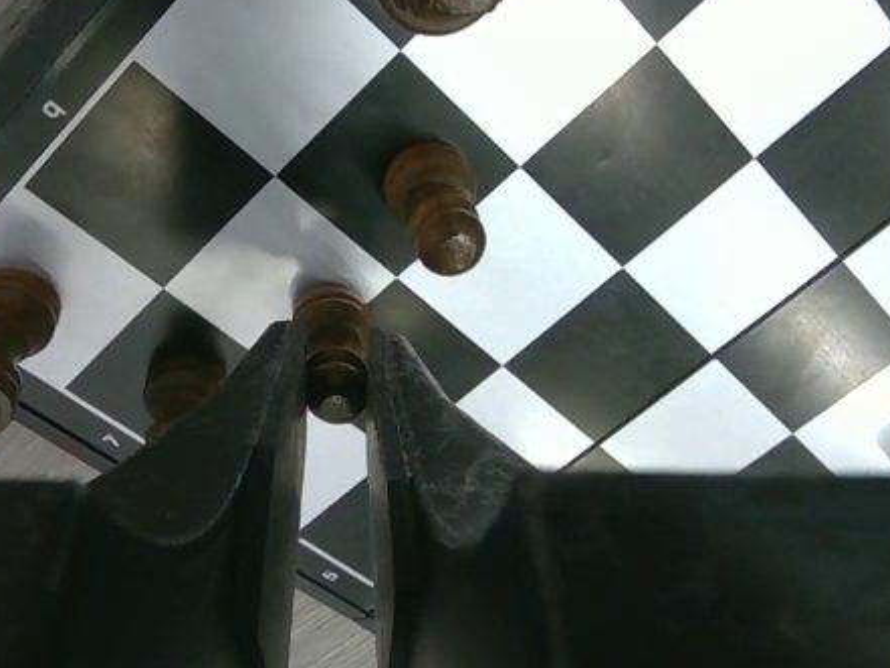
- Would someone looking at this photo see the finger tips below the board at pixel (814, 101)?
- Yes.
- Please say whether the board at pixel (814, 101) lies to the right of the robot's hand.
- Yes.
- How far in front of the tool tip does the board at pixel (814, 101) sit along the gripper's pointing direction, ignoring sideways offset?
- Approx. 38 mm.
